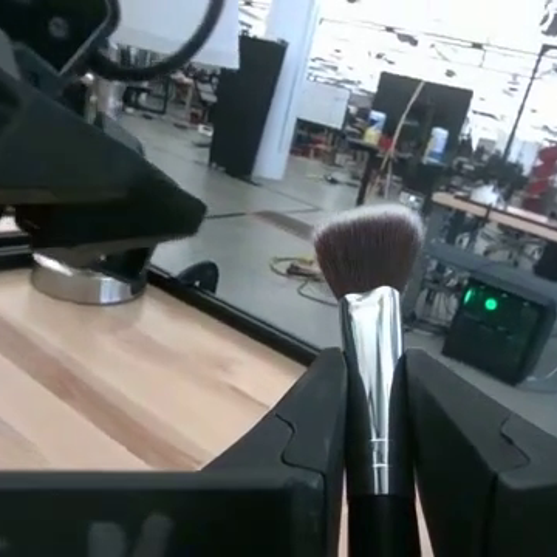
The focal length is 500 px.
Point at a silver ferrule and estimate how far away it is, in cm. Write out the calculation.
Location: (378, 458)
Endpoints: (372, 291), (380, 494)
Size in the image = √((380 - 372)² + (494 - 291)²) = 203 px
Real size ≈ 3.9 cm
Depth = focal length × real size / size in the image = 500 × 3.9 / 203 = 9.6 cm
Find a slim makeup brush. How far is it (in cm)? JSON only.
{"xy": [367, 242], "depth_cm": 10.6}
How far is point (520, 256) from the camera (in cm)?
314.2
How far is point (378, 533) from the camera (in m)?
0.081
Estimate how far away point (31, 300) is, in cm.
52.3
